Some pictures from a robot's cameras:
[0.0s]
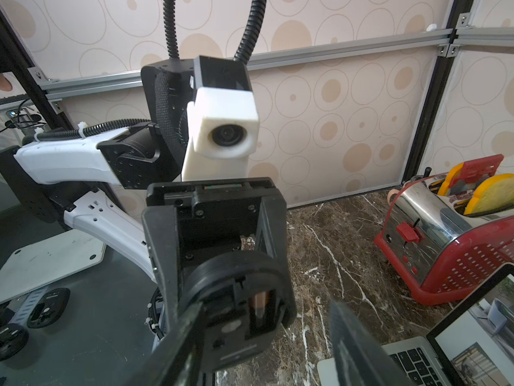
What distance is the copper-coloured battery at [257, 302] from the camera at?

11.4 centimetres.

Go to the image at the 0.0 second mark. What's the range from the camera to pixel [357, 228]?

62.5 centimetres.

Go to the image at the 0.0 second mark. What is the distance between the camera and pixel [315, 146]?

68.7 centimetres.

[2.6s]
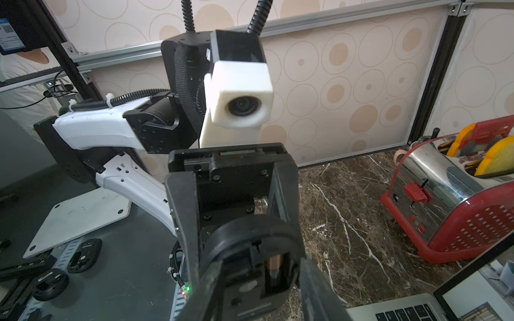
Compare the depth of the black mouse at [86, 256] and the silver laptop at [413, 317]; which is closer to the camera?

The silver laptop.

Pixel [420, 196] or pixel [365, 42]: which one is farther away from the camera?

Pixel [365, 42].

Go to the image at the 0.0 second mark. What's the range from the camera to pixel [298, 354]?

41.0 centimetres.

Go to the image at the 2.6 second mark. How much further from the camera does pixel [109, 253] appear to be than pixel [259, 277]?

47.3 centimetres.

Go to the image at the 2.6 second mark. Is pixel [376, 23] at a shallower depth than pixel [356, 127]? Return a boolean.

True

